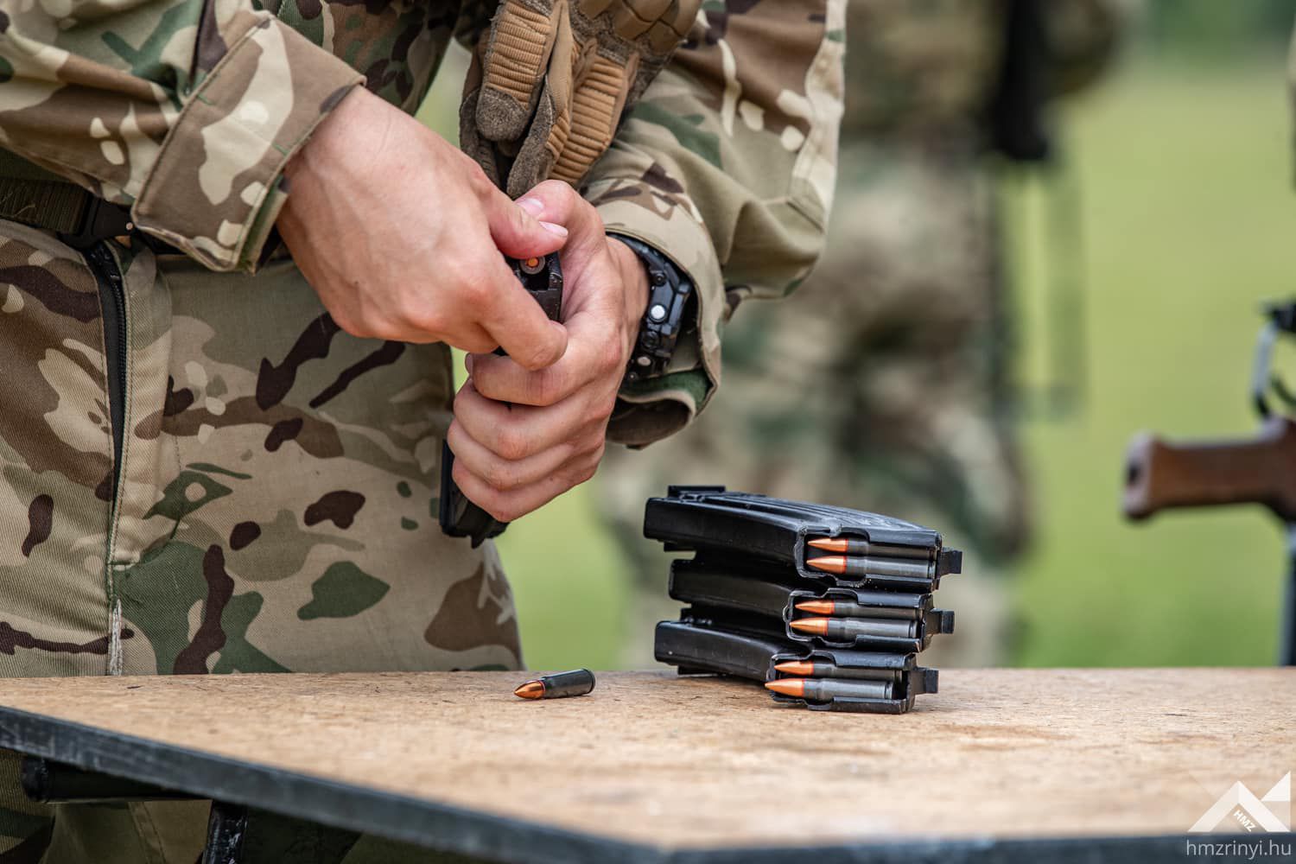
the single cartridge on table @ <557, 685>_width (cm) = 1.0
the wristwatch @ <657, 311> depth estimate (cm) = 108.6
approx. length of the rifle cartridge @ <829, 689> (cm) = 4.9
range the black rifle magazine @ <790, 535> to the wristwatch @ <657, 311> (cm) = 13.6
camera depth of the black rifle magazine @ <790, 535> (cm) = 100.2
